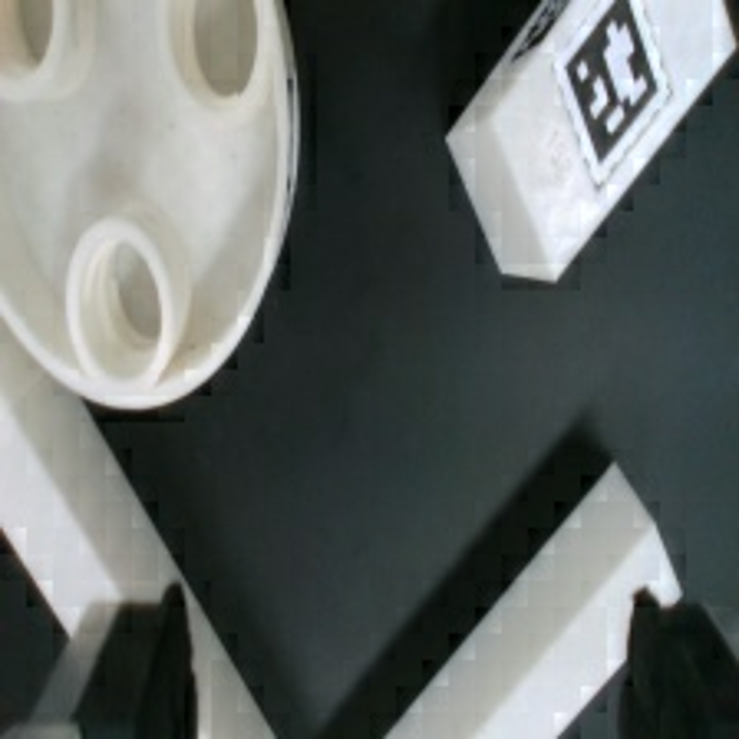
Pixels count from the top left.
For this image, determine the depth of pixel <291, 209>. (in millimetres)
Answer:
Maybe 186 mm.
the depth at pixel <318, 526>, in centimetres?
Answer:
That's 20.7 cm.
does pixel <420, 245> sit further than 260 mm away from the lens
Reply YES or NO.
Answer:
NO
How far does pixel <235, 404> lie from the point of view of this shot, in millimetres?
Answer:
It's 197 mm away.
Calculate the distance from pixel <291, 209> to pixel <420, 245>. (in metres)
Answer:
roughly 0.047 m
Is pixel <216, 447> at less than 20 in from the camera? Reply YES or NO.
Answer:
YES
